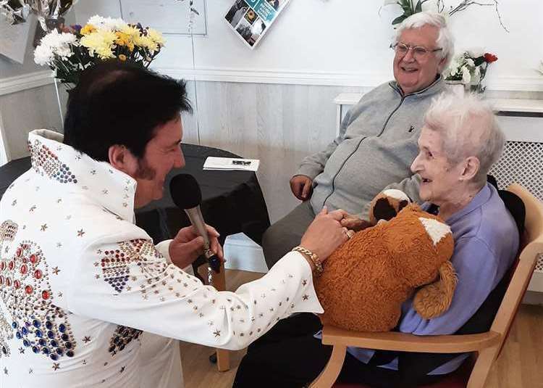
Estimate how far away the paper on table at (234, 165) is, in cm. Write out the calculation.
Edge pixels: (204, 163), (259, 165)
Actual size ~ 22.7 cm
Size in pixels = sqrt((259 - 204)**2 + (165 - 163)**2) = 55 px
Focal length ~ 480 px
Depth = focal length * actual size / size in pixels = 480 * 22.7 / 55 = 198.1 cm
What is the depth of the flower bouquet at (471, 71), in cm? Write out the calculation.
Edge pixels: (444, 75), (485, 87)
Actual size ~ 18.1 cm
Size in pixels = sqrt((485 - 444)**2 + (87 - 75)**2) = 43 px
Depth = focal length * actual size / size in pixels = 480 * 18.1 / 43 = 202.0 cm
